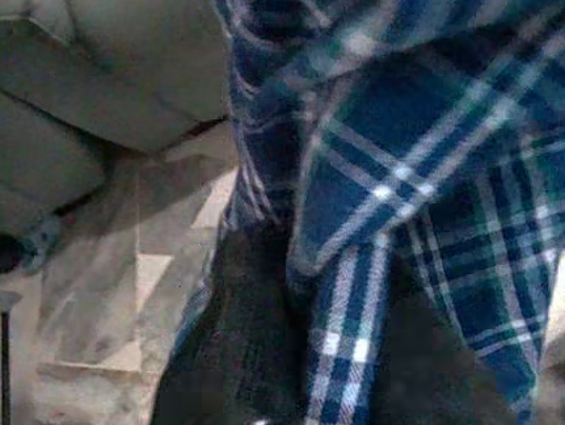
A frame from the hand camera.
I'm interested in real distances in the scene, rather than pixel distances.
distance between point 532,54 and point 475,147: 0.5 in
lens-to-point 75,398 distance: 40.7 in
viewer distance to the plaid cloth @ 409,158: 2.5 in
